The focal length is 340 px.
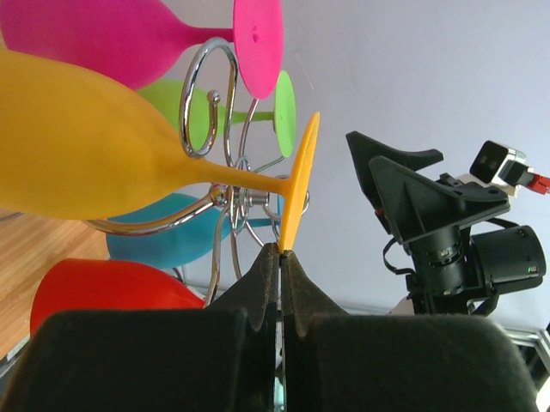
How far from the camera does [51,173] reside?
0.135m

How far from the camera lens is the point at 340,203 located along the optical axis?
0.739 m

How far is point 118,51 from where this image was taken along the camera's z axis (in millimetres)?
208

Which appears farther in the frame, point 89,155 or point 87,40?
point 87,40

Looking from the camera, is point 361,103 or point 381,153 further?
point 361,103

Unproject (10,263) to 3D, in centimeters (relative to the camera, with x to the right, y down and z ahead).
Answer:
(-33.6, 6.7, 41.3)

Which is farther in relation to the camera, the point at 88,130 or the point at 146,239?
the point at 146,239

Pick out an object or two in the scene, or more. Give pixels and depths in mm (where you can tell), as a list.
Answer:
- curled hook (214, 98): 142 mm
- yellow wine glass (78, 146)

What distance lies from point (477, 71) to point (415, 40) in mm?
119

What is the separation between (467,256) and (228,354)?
15.11 inches

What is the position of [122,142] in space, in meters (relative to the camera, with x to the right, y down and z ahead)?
(-0.067, -0.028, 0.142)

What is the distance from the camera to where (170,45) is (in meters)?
0.216

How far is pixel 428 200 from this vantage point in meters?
0.278

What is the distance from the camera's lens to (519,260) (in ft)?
1.086

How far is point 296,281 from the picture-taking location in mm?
99

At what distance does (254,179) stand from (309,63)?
21.12 inches

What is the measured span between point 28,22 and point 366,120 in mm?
546

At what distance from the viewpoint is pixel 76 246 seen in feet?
1.709
